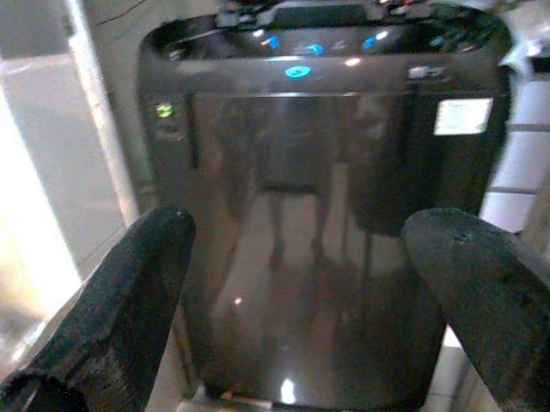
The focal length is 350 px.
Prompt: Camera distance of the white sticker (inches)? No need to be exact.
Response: Approx. 18 inches

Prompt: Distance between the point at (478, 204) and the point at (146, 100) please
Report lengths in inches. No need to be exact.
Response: Approx. 20 inches

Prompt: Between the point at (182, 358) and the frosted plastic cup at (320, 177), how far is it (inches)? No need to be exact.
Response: Not in this picture

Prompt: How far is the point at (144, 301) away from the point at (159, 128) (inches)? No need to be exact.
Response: Approx. 20 inches

